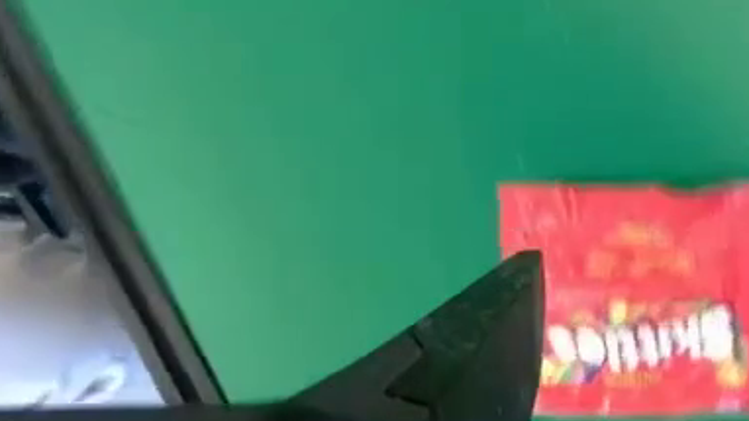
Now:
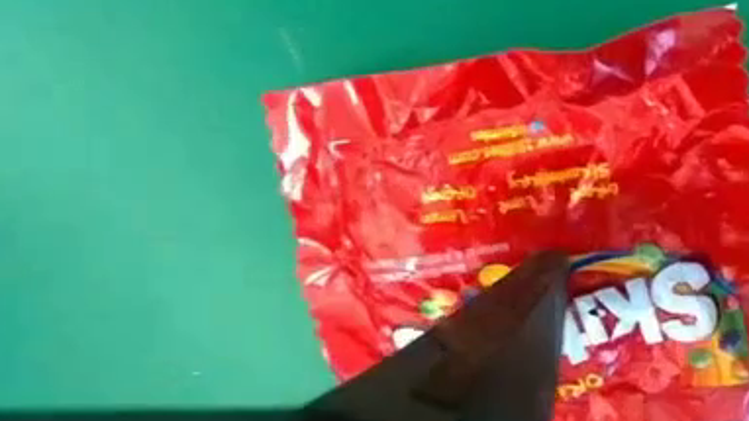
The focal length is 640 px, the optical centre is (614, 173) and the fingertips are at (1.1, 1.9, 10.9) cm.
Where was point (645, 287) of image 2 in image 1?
[697, 322]
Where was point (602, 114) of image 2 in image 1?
[690, 227]
